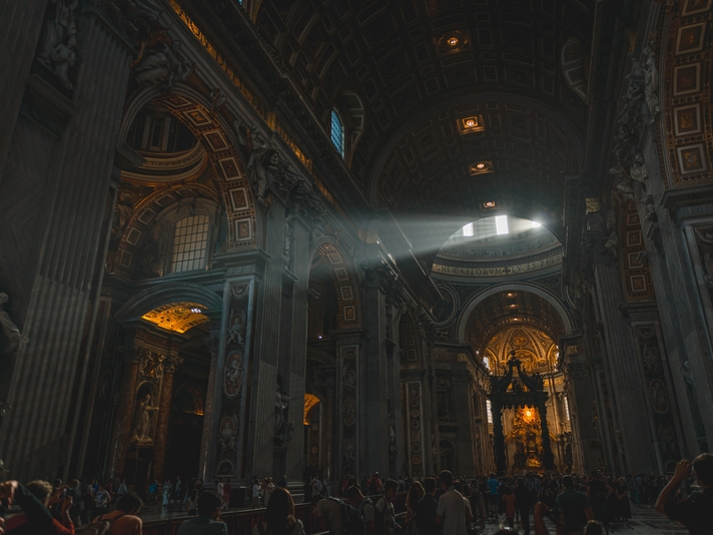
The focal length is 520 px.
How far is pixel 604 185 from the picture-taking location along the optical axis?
15.1 m

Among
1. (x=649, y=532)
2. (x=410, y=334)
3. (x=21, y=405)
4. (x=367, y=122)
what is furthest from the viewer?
(x=410, y=334)

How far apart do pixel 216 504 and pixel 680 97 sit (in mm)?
9202

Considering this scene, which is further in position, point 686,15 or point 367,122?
point 367,122

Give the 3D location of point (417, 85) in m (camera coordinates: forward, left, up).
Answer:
(19.69, -2.28, 6.84)

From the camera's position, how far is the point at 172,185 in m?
14.7

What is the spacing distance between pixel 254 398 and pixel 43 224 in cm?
580

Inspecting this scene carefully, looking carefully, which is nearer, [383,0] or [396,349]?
[383,0]

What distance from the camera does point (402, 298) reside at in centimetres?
2313

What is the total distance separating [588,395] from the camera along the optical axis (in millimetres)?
34942

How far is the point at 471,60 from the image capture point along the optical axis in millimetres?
18750

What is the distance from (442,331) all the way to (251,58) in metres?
28.1

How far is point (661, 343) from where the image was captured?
13703 mm

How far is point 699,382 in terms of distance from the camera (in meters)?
7.84

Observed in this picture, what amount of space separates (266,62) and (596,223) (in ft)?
34.5

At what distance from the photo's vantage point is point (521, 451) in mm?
45109

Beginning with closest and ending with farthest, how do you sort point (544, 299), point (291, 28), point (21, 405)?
1. point (21, 405)
2. point (291, 28)
3. point (544, 299)

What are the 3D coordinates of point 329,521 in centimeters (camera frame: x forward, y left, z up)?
(469, 24, -227)

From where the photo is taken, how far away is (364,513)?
5328 mm

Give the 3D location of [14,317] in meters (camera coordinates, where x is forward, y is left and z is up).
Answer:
(5.63, 3.65, -0.53)

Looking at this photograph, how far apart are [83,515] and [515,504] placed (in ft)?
29.4

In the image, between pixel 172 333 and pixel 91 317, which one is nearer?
pixel 91 317

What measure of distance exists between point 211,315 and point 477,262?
27.8 m
